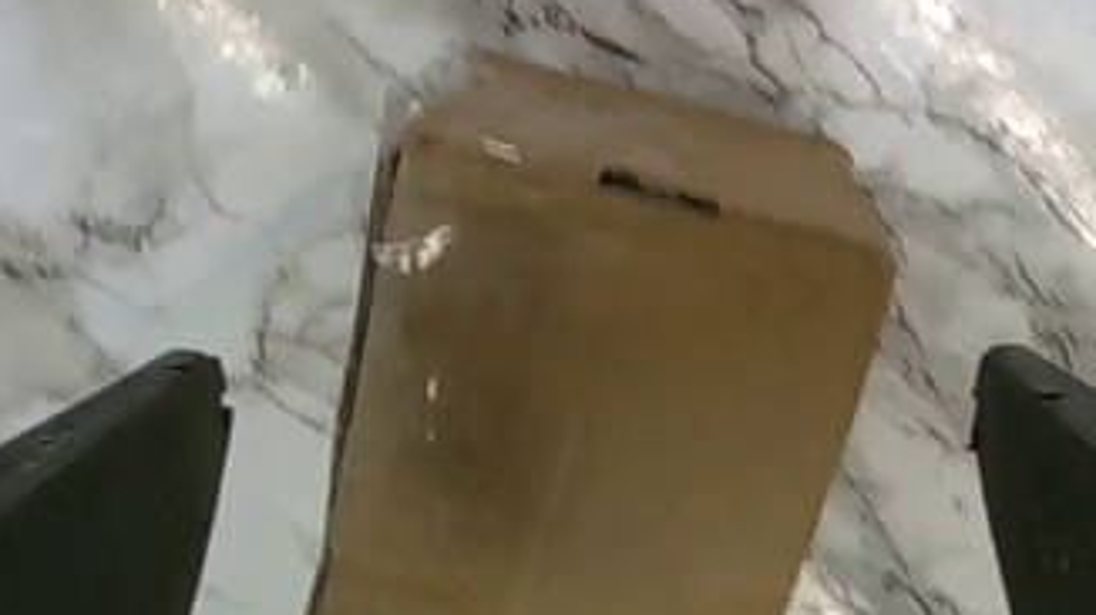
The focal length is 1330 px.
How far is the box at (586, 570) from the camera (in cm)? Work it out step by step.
Physical size ≈ 6.7 cm
Edge pixels: (332, 524), (785, 607)
Size in the image = √((785 − 332)² + (607 − 524)²) = 461 px
Distance from the camera = focal length × physical size / size in the image = 1330 × 6.7 / 461 = 19.3 cm
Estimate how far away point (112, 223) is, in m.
0.26
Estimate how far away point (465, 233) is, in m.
0.18
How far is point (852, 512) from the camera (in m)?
0.27
